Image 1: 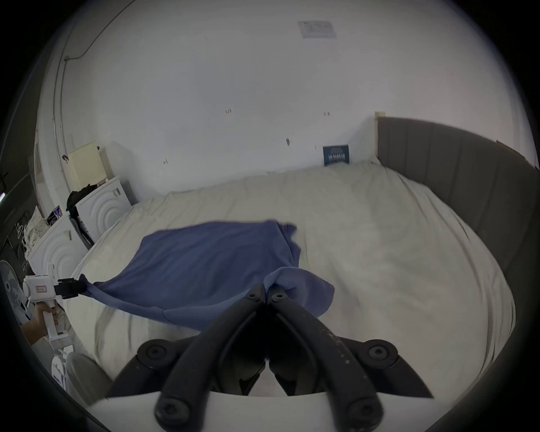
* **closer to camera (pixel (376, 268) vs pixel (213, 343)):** pixel (213, 343)
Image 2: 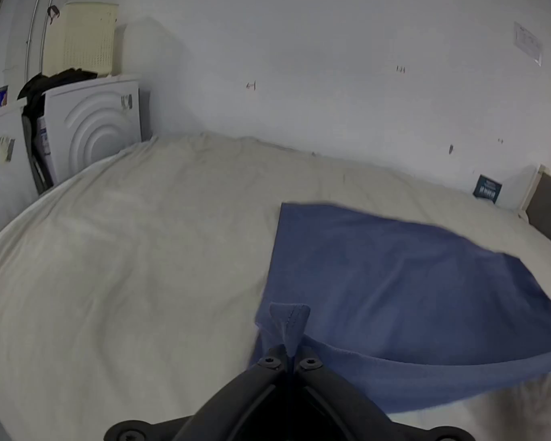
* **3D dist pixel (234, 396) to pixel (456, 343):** 0.305 m
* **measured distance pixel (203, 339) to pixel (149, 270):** 0.139 m
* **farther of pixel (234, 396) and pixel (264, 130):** pixel (264, 130)
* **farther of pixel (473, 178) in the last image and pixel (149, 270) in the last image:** pixel (473, 178) in the last image
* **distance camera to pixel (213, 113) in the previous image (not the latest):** 0.881 m
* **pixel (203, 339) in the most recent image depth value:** 0.215 m
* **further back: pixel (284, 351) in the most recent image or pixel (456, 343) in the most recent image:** pixel (456, 343) in the most recent image
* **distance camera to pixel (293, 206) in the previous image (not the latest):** 0.571 m
